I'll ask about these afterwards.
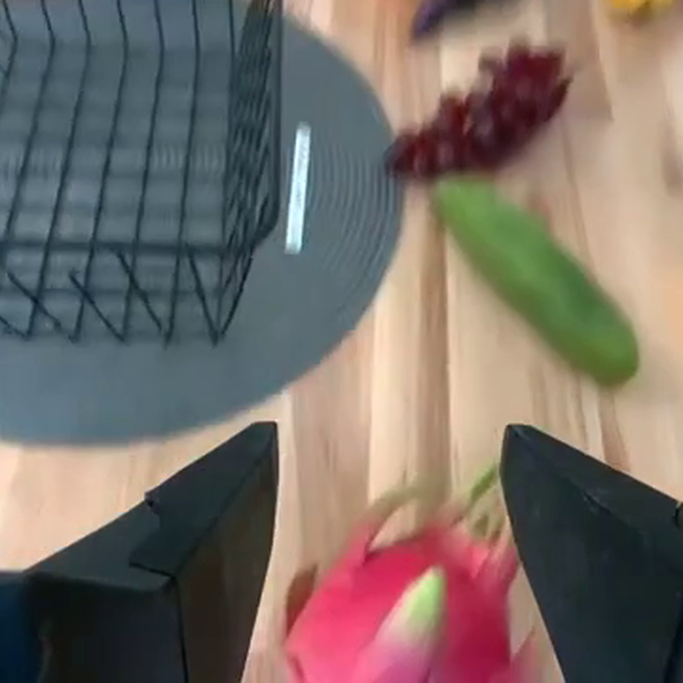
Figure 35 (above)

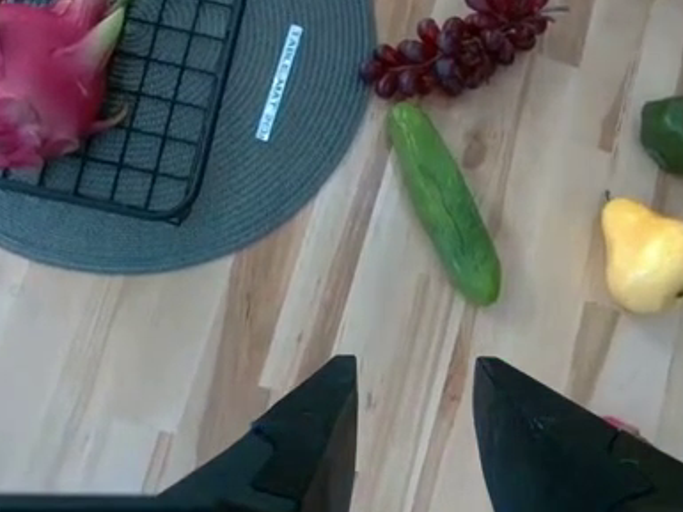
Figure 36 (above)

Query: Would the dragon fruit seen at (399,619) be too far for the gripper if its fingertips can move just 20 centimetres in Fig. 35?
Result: No.
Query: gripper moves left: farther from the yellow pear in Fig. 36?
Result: Yes.
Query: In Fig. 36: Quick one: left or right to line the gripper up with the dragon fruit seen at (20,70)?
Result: Left.
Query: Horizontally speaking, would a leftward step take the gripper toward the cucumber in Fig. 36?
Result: No.
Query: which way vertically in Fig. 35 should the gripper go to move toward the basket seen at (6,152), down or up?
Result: Up.
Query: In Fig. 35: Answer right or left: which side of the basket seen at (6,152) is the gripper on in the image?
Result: Right.
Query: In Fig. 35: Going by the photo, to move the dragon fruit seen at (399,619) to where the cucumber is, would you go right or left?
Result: Right.
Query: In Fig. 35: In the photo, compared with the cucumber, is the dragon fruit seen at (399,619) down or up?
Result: Down.
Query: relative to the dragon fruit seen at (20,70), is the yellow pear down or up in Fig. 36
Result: Down.
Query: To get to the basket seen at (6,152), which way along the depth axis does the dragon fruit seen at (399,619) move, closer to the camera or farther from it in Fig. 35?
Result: Farther.
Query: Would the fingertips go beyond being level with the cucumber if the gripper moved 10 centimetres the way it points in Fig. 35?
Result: No.
